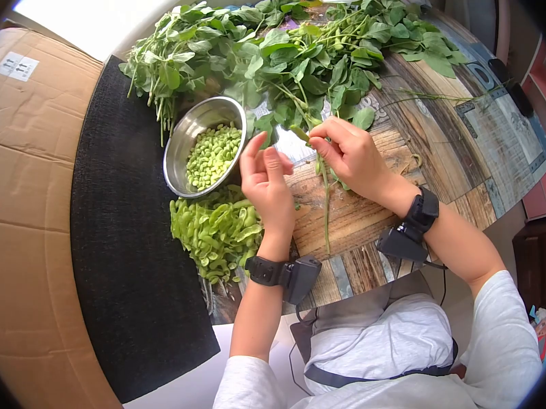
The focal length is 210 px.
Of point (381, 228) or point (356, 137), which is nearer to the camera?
point (356, 137)

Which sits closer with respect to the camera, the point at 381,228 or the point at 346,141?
the point at 346,141

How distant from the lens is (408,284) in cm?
36.5

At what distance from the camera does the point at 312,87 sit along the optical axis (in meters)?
0.326

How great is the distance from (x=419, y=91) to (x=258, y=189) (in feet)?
1.109

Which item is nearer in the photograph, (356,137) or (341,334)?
(356,137)

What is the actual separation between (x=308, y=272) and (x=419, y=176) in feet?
0.712

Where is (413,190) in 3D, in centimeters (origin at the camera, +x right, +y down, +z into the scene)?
(16.6, -1.6, 20.8)

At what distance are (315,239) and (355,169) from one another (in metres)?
0.131

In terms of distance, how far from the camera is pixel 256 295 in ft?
0.883

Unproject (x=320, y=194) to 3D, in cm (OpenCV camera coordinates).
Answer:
(7.2, -1.5, 31.5)

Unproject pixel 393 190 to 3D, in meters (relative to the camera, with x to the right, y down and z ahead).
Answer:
(0.138, -0.016, 0.212)

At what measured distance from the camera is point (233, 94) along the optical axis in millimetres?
394

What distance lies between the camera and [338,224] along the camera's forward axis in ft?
0.972

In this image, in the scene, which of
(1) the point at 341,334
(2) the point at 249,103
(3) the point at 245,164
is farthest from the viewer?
(2) the point at 249,103

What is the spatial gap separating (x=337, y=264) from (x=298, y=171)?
157 millimetres

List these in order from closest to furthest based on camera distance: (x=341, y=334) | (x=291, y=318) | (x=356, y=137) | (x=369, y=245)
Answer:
(x=356, y=137)
(x=369, y=245)
(x=341, y=334)
(x=291, y=318)

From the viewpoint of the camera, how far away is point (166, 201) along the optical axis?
368 millimetres

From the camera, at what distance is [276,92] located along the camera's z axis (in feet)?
1.166

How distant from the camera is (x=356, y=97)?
12.00 inches

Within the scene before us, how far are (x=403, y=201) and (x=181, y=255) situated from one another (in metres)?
0.364

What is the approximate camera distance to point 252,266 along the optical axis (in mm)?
269

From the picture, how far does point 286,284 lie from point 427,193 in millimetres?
215
